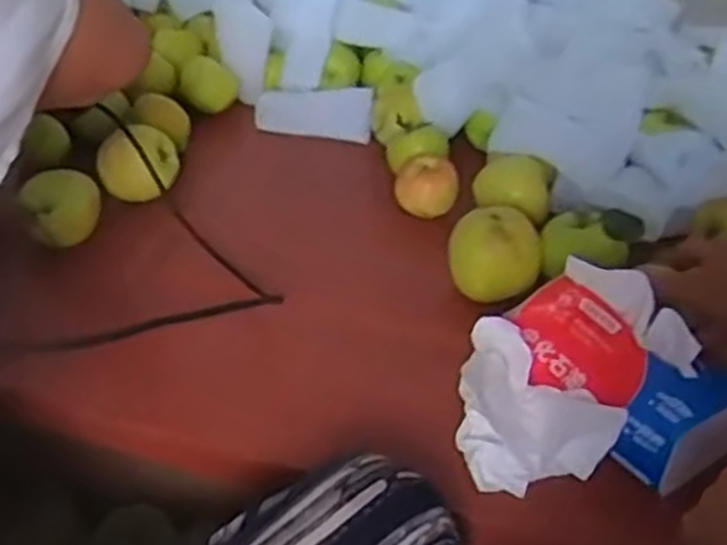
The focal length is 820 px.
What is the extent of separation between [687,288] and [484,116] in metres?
0.264

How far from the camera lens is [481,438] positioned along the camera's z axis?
1.736 ft

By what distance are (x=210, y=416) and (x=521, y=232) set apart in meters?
0.260

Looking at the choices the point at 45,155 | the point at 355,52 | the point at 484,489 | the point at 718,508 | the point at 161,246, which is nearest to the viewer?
the point at 718,508

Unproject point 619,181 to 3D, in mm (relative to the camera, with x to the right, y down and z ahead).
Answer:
(215, -76, 695)

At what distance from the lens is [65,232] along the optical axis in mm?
670

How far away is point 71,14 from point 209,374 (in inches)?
9.85

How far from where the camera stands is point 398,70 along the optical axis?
819 millimetres

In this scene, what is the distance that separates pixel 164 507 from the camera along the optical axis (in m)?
0.776

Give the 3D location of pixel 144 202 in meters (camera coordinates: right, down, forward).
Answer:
(-0.187, -0.059, 0.699)

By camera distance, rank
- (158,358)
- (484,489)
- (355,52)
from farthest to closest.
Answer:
(355,52) > (158,358) > (484,489)

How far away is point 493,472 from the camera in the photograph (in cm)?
52.1

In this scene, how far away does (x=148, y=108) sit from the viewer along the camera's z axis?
0.743 meters

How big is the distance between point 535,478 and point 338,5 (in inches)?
21.73

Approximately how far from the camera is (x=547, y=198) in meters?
0.703

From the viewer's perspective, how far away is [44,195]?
66.1 cm

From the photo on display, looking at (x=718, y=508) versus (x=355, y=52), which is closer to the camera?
(x=718, y=508)

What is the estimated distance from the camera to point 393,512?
0.434 metres

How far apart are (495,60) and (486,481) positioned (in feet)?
1.323

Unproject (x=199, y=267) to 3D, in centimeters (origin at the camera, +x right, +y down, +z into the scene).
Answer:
(-13.2, -0.4, 65.7)

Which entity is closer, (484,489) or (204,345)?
(484,489)

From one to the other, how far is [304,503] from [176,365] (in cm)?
17.5

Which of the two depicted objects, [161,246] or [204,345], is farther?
[161,246]
